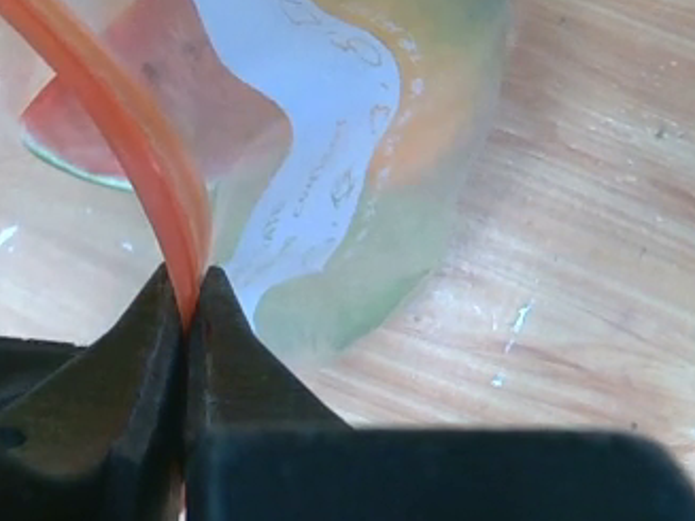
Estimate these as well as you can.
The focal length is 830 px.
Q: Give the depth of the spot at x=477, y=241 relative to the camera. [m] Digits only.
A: 0.397
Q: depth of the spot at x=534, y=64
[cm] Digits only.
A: 38.2
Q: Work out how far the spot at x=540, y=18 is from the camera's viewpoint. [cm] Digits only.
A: 37.8
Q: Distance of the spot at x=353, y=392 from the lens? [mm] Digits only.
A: 411
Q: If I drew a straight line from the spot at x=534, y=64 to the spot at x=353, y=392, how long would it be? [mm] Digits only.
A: 175
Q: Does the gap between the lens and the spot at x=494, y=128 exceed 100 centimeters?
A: no
